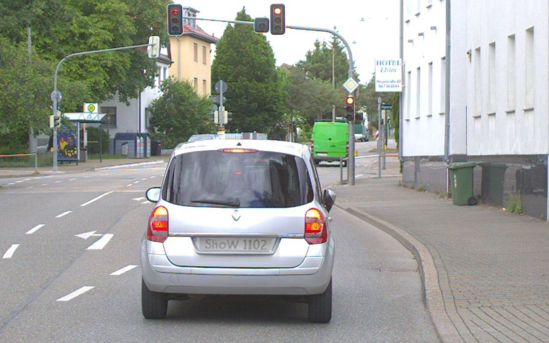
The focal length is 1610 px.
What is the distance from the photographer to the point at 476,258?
68.2ft

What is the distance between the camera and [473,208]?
112 feet

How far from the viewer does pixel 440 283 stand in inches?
672

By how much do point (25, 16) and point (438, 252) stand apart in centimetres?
3555

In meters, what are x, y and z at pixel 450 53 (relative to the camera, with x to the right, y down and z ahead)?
(4.61, -3.06, 42.33)

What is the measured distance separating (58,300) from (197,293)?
3.04m

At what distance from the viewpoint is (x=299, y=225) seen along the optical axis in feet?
43.3

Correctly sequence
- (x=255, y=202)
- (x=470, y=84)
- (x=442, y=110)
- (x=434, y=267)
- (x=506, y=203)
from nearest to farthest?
(x=255, y=202), (x=434, y=267), (x=506, y=203), (x=470, y=84), (x=442, y=110)

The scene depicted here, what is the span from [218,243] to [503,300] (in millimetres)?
3592

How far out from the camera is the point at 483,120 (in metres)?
36.7

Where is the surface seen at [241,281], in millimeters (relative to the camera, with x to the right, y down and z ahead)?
(-262, 886, 13103)

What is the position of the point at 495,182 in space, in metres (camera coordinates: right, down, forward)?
(4.78, 0.23, 35.09)

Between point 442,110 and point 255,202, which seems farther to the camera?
point 442,110

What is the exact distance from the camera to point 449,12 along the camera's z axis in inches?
1683

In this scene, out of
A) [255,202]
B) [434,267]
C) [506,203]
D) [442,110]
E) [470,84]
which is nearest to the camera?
[255,202]

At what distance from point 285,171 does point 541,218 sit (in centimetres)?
1685

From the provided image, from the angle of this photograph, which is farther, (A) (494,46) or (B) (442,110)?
(B) (442,110)

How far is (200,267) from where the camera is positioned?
13.1 m

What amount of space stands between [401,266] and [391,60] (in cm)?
2877

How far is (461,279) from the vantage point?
17.6m

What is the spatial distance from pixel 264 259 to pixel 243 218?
0.38 m

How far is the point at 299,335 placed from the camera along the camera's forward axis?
13364mm

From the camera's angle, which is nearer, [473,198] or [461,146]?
[473,198]
